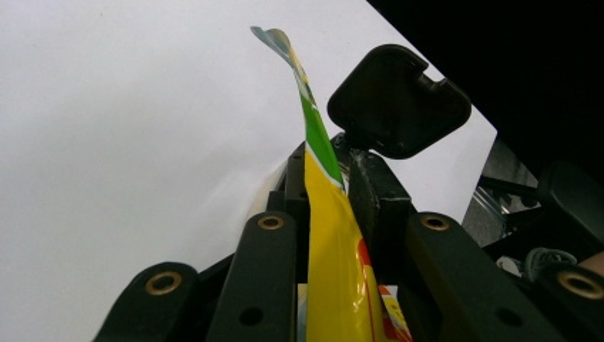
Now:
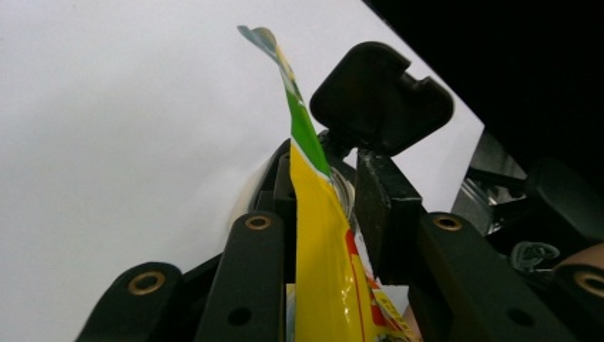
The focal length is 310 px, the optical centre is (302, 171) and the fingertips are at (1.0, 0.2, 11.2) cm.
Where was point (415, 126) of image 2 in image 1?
[431, 127]
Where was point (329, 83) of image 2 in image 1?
[346, 86]
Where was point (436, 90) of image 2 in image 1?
[454, 91]
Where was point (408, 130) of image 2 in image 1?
[424, 131]
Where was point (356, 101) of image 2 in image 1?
[373, 103]
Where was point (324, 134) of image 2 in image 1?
[340, 136]
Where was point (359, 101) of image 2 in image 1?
[376, 103]
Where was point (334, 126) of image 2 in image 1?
[350, 128]
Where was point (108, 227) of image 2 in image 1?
[127, 227]
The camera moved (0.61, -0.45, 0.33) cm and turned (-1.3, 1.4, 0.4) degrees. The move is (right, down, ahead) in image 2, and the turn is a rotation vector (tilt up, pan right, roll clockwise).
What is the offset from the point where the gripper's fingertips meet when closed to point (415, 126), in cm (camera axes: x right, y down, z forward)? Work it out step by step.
In image 1: (431, 127)
Lens distortion: small
Corrected for the turn = (431, 127) rotated by (1.3, -1.4, -0.4) degrees = (422, 119)
Shift in x = 422 - 415 = 7 px, too small to triangulate
Estimated depth: about 19.4 cm
Right of the camera = (x - centre x) * depth / focal length = (415 - 302) * 19.4 / 310 = 7.1 cm
Down from the camera = (y - centre y) * depth / focal length = (126 - 171) * 19.4 / 310 = -2.8 cm
From the fingertips = (right, down, depth) - fingertips = (7.1, -2.8, 19.4) - (1.0, 0.2, 11.2) = (6.1, -3.0, 8.2) cm
Would closing now pinch that exact spot? no
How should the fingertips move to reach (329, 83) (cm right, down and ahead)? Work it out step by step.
In image 1: (346, 86)
Lens distortion: small
Corrected for the turn = (346, 86) rotated by (1.3, -1.4, -0.4) degrees = (338, 78)
Shift in x = 338 - 329 = 9 px, too small to triangulate
Estimated depth: about 19.0 cm
Right of the camera = (x - centre x) * depth / focal length = (329 - 302) * 19.0 / 310 = 1.7 cm
Down from the camera = (y - centre y) * depth / focal length = (83 - 171) * 19.0 / 310 = -5.4 cm
From the fingertips = (right, down, depth) - fingertips = (1.7, -5.4, 19.0) - (1.0, 0.2, 11.2) = (0.7, -5.6, 7.8) cm
Would closing now pinch that exact spot? no
